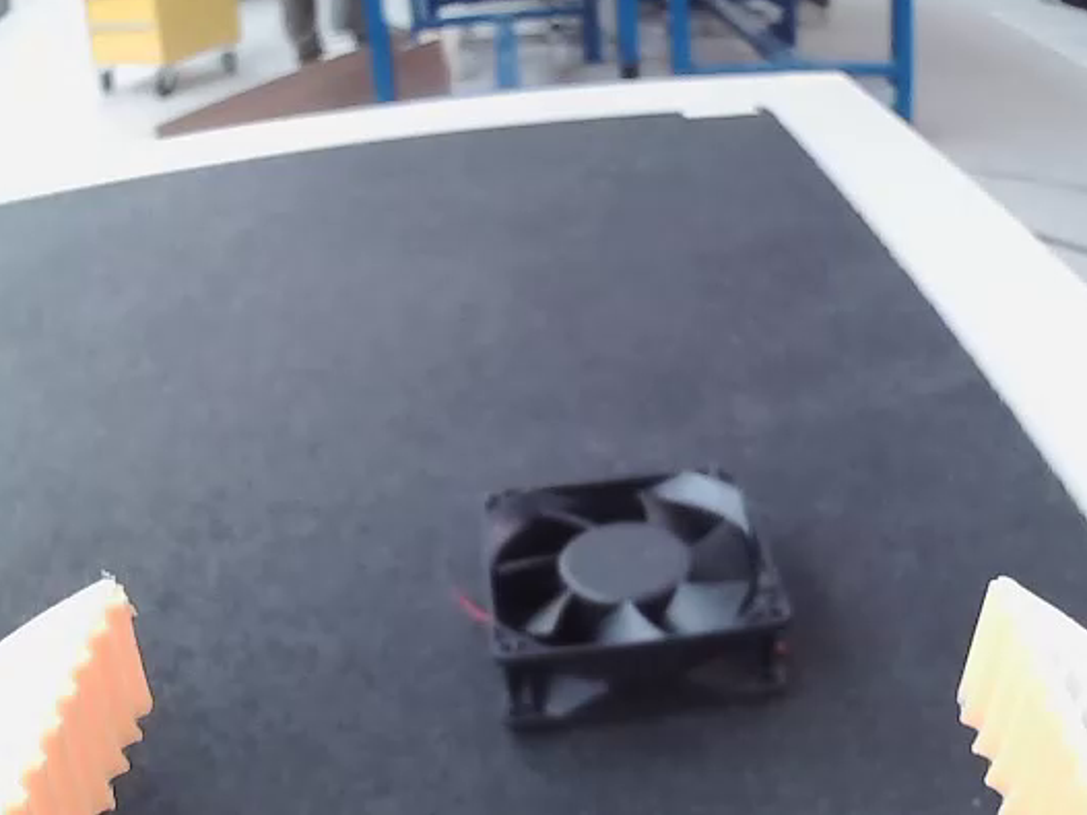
Quick check: width of the fan in millimetres? A rough figure will do.
92 mm
